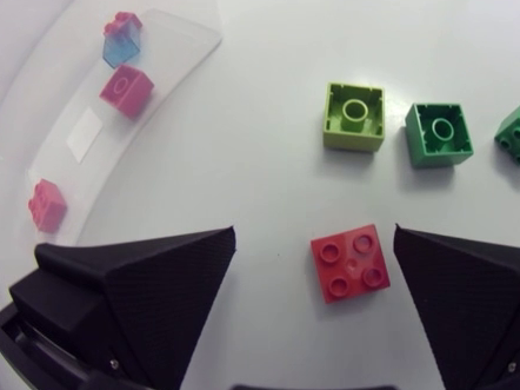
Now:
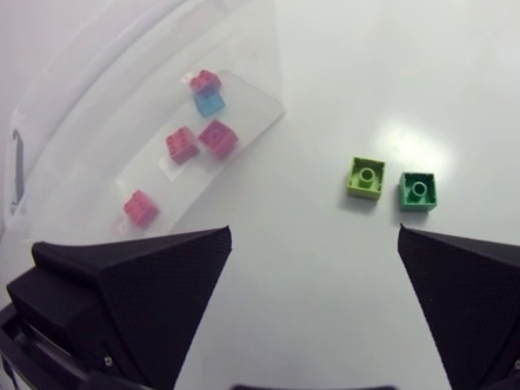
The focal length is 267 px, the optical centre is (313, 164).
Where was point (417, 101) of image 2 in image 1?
[410, 16]
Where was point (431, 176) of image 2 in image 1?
[456, 108]
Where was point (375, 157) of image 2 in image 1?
[362, 84]
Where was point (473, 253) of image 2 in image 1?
on the gripper
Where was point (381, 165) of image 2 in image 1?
[378, 94]
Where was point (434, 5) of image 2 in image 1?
out of view
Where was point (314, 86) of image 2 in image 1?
[264, 5]
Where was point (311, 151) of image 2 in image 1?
[261, 86]
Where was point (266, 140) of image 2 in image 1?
[196, 80]
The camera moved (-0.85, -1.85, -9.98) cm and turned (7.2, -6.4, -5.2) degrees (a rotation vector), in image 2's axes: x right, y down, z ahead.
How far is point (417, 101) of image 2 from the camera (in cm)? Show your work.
Same point in image 1: (410, 16)
Lens distortion: too large to triangulate
Estimated depth: about 29.4 cm
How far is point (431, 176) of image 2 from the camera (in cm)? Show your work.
Same point in image 1: (456, 108)
Lens distortion: too large to triangulate
Estimated depth: about 23.2 cm
